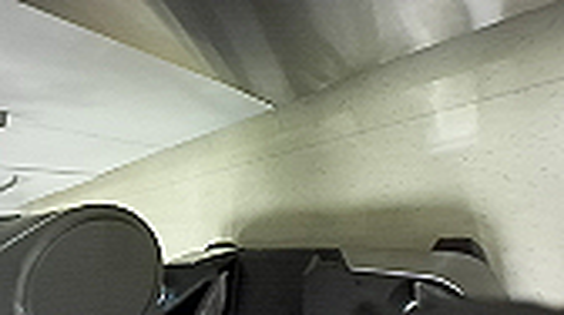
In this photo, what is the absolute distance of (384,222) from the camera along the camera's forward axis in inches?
26.45

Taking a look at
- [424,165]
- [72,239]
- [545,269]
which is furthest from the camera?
[424,165]

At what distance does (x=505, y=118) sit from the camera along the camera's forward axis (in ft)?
1.879

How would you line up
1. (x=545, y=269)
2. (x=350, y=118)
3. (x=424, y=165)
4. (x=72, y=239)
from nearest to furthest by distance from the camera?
(x=72, y=239)
(x=545, y=269)
(x=424, y=165)
(x=350, y=118)

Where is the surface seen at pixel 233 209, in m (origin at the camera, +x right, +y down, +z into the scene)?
(-0.146, 0.164, 0.926)

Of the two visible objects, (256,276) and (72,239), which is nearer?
(72,239)

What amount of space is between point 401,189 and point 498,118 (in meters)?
0.227

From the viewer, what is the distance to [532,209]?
20.95 inches

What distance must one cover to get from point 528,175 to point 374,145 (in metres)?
0.287

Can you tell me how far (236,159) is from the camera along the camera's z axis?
94.8 cm

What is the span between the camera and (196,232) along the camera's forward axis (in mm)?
1017

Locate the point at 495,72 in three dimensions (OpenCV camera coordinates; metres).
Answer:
(0.418, -0.164, 0.589)

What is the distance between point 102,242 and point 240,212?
671 mm

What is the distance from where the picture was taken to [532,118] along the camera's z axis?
1.802ft

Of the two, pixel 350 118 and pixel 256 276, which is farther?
pixel 350 118

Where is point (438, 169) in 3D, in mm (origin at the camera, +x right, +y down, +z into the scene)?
(326, 28, 627)

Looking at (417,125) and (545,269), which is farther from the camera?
(417,125)

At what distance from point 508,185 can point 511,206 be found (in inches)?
1.45

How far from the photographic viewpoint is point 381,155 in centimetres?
69.4

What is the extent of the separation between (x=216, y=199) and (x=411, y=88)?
65.2 centimetres

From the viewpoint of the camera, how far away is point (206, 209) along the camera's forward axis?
3.283 ft

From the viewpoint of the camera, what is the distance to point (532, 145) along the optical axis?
54.5 centimetres

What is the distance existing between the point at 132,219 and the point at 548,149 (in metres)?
0.662
